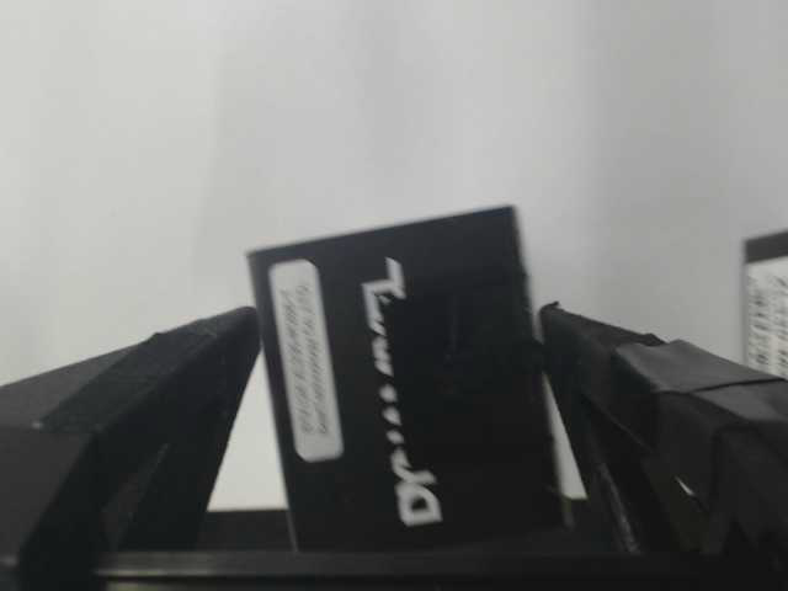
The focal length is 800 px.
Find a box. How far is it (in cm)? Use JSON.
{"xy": [406, 383], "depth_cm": 14.7}
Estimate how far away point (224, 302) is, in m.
0.208
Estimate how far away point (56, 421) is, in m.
0.088
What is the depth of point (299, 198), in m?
0.206
